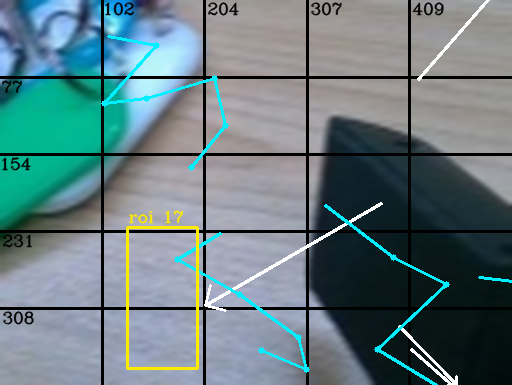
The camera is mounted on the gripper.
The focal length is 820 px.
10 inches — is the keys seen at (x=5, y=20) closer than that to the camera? Yes
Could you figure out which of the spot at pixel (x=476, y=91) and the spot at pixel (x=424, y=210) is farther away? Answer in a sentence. When the spot at pixel (x=476, y=91) and the spot at pixel (x=424, y=210) are compared by camera distance, the farther is the spot at pixel (x=476, y=91).
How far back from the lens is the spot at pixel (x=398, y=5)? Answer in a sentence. The range from the camera to the spot at pixel (x=398, y=5) is 6.3 inches.
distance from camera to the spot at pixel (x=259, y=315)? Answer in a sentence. The distance from the camera to the spot at pixel (x=259, y=315) comes out to 4.9 inches.
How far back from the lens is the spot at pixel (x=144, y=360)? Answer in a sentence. From the lens, the spot at pixel (x=144, y=360) is about 4.7 inches away.
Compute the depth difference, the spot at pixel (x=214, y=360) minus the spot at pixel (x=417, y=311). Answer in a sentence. The distance from the camera to the spot at pixel (x=214, y=360) minus the distance to the spot at pixel (x=417, y=311) comes out to 1.4 inches.
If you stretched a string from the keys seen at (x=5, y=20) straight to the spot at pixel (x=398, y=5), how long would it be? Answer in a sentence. The vector from the keys seen at (x=5, y=20) to the spot at pixel (x=398, y=5) has a length of 2.9 inches.
